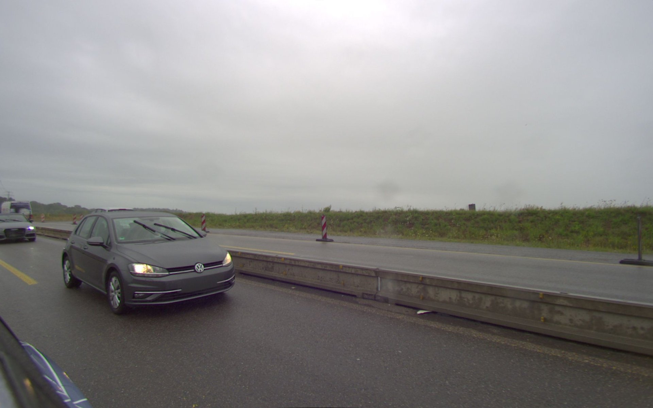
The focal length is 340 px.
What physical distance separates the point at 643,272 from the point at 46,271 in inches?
553

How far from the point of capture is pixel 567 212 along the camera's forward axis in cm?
1759

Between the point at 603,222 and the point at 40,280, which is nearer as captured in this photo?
the point at 40,280

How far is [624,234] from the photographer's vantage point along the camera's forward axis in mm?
14894

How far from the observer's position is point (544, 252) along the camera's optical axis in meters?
11.2

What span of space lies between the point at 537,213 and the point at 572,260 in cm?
1034

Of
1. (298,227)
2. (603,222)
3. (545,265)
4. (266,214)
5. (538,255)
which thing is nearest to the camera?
(545,265)

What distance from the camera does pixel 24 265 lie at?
31.6 feet

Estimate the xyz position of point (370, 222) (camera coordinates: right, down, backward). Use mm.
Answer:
(3507, 1345, -24240)

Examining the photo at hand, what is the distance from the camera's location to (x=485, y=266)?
855cm

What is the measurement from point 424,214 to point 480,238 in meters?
5.20

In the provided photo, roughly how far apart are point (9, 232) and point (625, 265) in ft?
79.4

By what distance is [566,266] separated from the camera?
8.34m

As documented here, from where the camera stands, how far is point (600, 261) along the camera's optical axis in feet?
29.8

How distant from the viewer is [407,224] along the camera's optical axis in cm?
2215

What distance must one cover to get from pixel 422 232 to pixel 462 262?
11663 mm

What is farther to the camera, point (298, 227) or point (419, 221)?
point (298, 227)

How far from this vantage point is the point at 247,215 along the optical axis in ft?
115

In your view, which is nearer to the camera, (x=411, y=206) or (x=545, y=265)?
(x=545, y=265)

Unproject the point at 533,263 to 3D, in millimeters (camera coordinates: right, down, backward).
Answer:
(5587, 1560, -8946)

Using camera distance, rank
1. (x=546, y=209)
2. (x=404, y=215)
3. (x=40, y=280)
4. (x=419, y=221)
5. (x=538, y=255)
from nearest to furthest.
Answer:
(x=40, y=280)
(x=538, y=255)
(x=546, y=209)
(x=419, y=221)
(x=404, y=215)

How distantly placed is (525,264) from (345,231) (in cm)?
1569

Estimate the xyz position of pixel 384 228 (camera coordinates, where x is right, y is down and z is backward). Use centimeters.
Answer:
(430, 169, -2300)
